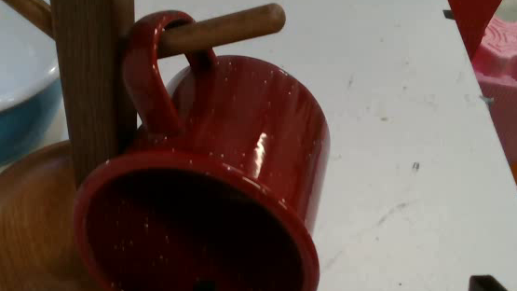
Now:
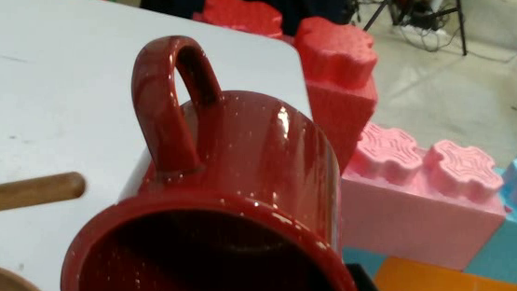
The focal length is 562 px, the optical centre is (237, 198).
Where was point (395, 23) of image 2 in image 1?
out of view
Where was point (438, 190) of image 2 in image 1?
out of view
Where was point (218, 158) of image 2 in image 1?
moved
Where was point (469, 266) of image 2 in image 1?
out of view
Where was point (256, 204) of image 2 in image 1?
moved
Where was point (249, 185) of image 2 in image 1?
moved
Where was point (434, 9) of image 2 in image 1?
out of view
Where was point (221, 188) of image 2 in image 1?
moved
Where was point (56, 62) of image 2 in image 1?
out of view
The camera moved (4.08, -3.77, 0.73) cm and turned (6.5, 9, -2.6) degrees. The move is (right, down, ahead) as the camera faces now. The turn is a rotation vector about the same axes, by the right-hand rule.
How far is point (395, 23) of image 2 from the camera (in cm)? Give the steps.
In image 1: out of view, so can't triangulate
Depth by eye ≈ 265.3 cm
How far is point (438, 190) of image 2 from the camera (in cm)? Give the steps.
In image 1: out of view, so can't triangulate
Depth by eye ≈ 100.5 cm
